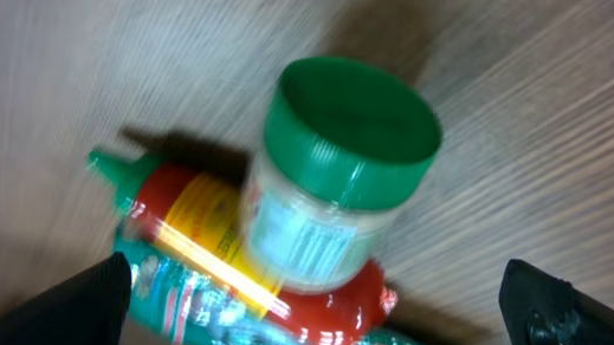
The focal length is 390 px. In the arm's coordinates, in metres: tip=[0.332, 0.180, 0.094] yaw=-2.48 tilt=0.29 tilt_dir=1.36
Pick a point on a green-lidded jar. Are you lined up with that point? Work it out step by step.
Green-lidded jar: pixel (351, 127)
Going straight down, the gripper lands at: (343, 176)
Offset right in the image ≈ 0.000 m
Offset up in the image ≈ 0.011 m
Image right, in the arm's axes = (cos(yaw), sin(yaw)) = (cos(-2.48), sin(-2.48)) = (-0.789, -0.614)
Image up, in the arm's axes = (-sin(yaw), cos(yaw)) = (0.614, -0.789)
Move = offset right × image right + offset up × image up = 0.000 × (-0.789, -0.614) + 0.011 × (0.614, -0.789) = (0.007, -0.009) m
New position = tip + move = (0.332, 0.180) + (0.007, -0.009) = (0.339, 0.171) m
Length of the move = √(0.007² + (-0.009)²) = 0.011 m
Lined up (within 0.02 m)? 0.011 < 0.02, so yes
